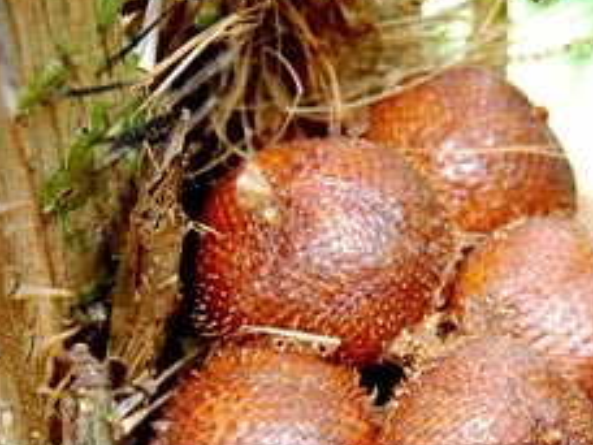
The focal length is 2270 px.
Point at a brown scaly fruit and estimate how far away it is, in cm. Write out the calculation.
Position in the image: (323, 245)
Edge pixels: (196, 261), (453, 232)
Apparent span = sqrt((453 - 196)^2 + (261 - 232)^2) = 259 px
Real span: about 5.9 cm
Distance from the camera = focal length * real span / apparent span = 2270 * 5.9 / 259 = 51.7 cm
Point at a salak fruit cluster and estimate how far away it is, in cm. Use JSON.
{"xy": [412, 417], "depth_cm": 49.6}
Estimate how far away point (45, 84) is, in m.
0.477
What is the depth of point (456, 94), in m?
0.545
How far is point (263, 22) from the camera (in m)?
0.542
